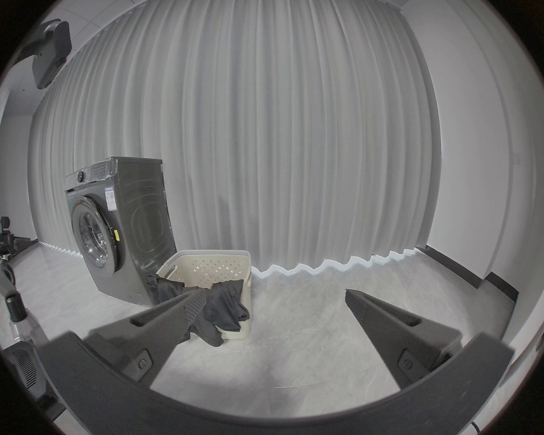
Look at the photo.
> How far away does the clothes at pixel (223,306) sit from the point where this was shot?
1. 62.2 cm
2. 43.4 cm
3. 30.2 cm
2
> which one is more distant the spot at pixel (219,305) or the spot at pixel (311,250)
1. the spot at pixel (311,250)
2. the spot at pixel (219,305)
1
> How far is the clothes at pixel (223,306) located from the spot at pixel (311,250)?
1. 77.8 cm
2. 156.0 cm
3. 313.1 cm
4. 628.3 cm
1
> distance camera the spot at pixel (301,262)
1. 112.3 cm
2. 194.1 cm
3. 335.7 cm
1
